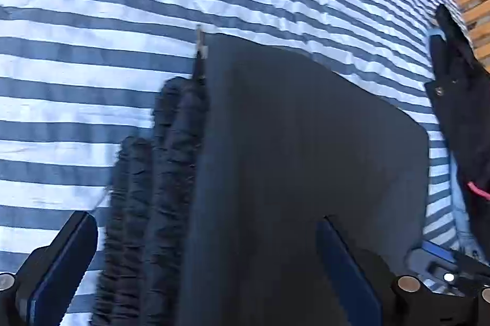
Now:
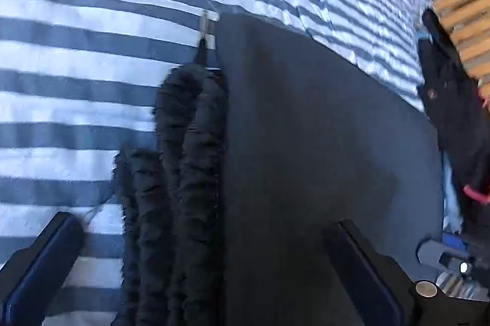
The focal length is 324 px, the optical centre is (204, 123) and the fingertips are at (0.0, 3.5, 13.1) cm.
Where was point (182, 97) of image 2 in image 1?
[174, 101]
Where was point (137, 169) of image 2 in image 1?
[133, 156]
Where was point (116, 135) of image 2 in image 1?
[124, 131]
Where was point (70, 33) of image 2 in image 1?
[87, 51]
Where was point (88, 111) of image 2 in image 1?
[103, 113]
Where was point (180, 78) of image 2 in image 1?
[171, 88]
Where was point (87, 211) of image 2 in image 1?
[100, 190]
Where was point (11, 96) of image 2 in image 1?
[43, 102]
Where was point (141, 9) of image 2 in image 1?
[146, 28]
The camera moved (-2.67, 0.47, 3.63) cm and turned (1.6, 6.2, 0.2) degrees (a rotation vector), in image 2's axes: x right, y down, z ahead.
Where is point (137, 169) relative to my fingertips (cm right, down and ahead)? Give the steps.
Match in image 1: (133, 156)
Lens distortion: small
With the camera's turn undone = (133, 156) rotated by (-1.6, -6.2, -0.2) degrees = (95, 167)
Shift in x = 95 - 137 = -42 px
Pixels from centre = 95 - 204 = -109 px
Depth = (focal length * move right - pixels from centre * move ahead) / shift = (324 * (-2.67) - (-109) * 3.63) / (-42) = (-865.08 - (-395.67)) / (-42) = -469.41 / (-42) = 11.2 cm
Right of the camera = (x - centre x) * depth / focal length = (137 - 204) * 11.2 / 324 = -2.3 cm
Down from the camera = (y - centre y) * depth / focal length = (169 - 123) * 11.2 / 324 = 1.6 cm
Offset = (right, down, depth) - fingertips = (-2.3, 1.6, 11.2) - (0.0, 3.5, 13.1) = (-2.3, -1.9, -1.9) cm
Between the fingers? no
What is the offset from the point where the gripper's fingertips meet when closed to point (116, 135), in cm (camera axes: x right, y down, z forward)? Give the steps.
Match in image 1: (124, 131)
Lens distortion: small
With the camera's turn undone = (124, 131) rotated by (-1.6, -6.2, -0.2) degrees = (86, 141)
Shift in x = 86 - 116 = -30 px
Pixels from centre = 86 - 204 = -118 px
Depth = (focal length * move right - pixels from centre * move ahead) / shift = (324 * (-2.67) - (-118) * 3.63) / (-30) = (-865.08 - (-428.34)) / (-30) = -436.74 / (-30) = 14.6 cm
Right of the camera = (x - centre x) * depth / focal length = (116 - 204) * 14.6 / 324 = -4.0 cm
Down from the camera = (y - centre y) * depth / focal length = (135 - 123) * 14.6 / 324 = 0.5 cm
Offset = (right, down, depth) - fingertips = (-4.0, 0.5, 14.6) - (0.0, 3.5, 13.1) = (-4.0, -3.0, 1.5) cm
Between the fingers? no
